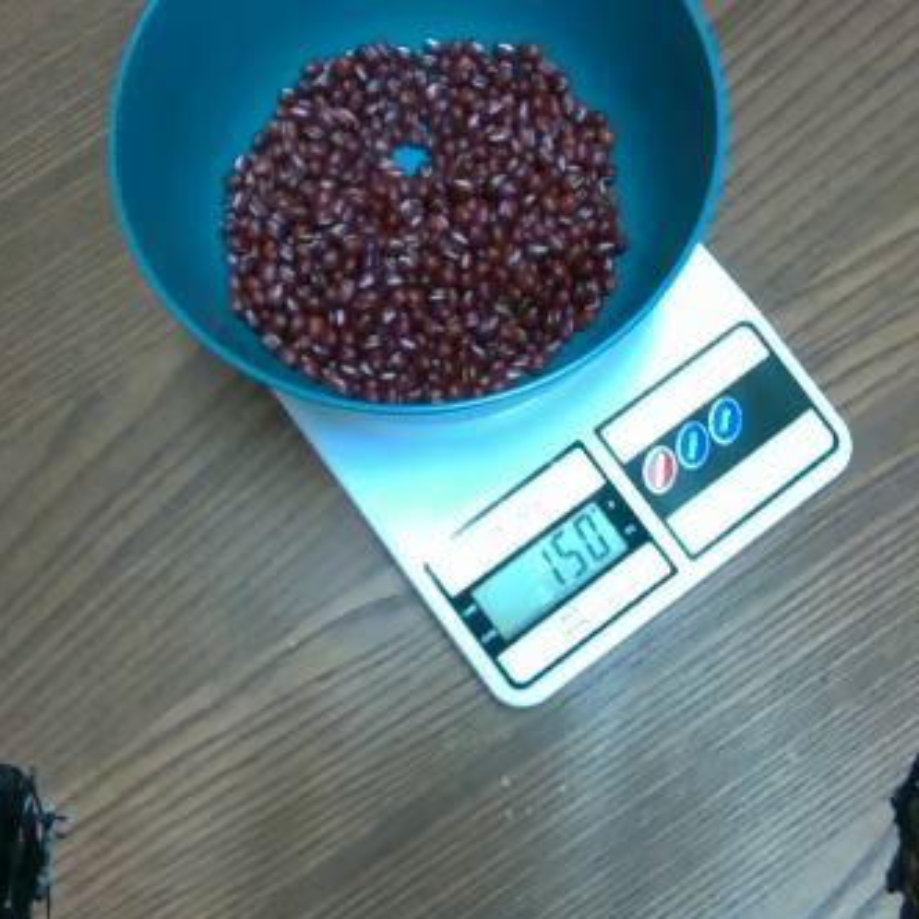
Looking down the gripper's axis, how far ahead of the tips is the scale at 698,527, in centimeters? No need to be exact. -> 20 centimeters
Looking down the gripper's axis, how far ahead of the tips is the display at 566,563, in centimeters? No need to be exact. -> 19 centimeters
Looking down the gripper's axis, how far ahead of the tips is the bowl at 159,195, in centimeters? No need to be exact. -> 20 centimeters
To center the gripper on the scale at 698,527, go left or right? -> right
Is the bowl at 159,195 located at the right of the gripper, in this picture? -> no
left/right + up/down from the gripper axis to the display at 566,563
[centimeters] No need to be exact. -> right 3 centimeters, down 8 centimeters
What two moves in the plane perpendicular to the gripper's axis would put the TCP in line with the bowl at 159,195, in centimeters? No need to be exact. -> left 9 centimeters, up 4 centimeters
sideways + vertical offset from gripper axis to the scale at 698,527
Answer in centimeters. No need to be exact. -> right 7 centimeters, down 7 centimeters
